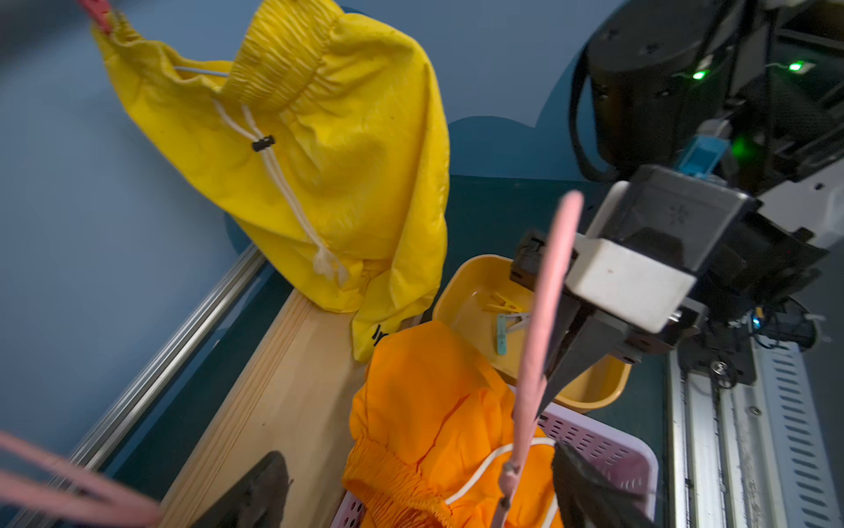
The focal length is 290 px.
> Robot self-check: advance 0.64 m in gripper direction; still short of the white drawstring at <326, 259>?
No.
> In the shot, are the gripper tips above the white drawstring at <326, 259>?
No.
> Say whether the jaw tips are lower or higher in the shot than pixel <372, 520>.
In the shot, the jaw tips appear higher than pixel <372, 520>.
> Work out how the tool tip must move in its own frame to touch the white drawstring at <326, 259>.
Using the gripper's own axes, the move from the fingertips to the white drawstring at <326, 259> is 0.121 m left, 0.062 m down and 0.309 m forward.
